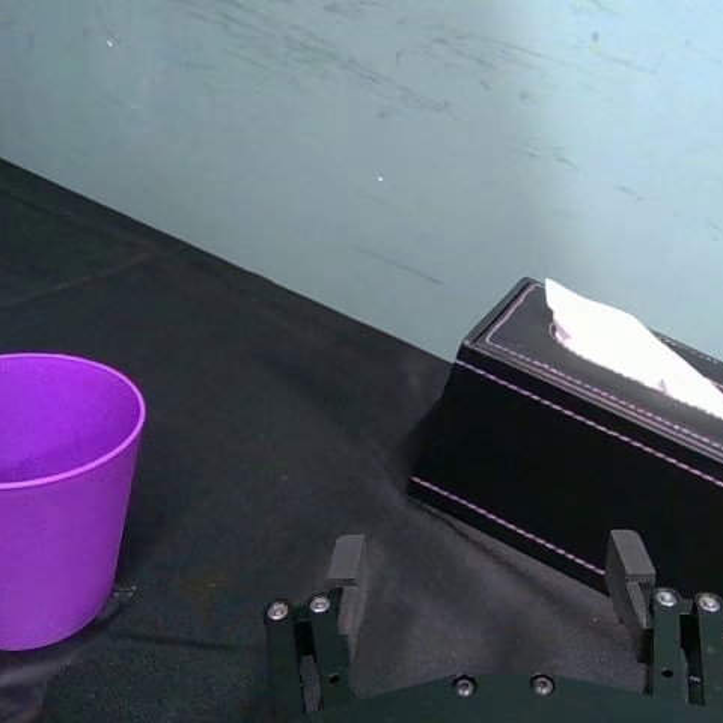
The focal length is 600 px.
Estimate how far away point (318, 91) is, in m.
0.67
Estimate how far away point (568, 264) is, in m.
0.64
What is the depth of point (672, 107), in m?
0.56
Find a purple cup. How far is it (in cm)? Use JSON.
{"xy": [50, 420], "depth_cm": 20.5}
